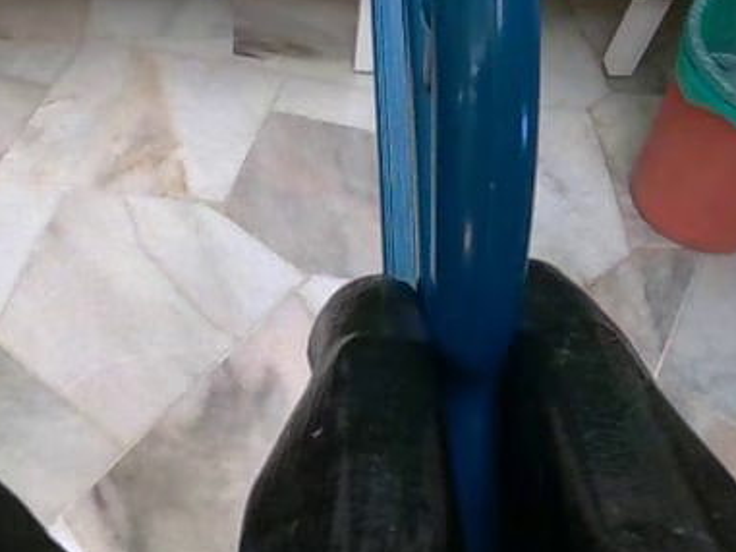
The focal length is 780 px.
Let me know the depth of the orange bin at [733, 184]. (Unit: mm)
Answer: Approximately 941mm.
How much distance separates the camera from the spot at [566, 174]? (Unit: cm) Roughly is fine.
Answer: 113cm.
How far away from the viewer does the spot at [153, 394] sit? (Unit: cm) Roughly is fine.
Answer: It's roughly 88cm from the lens.
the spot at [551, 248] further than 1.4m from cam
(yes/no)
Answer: No
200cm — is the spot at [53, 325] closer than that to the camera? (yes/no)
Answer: Yes
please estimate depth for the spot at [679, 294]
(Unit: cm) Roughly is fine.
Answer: About 103cm from the camera.
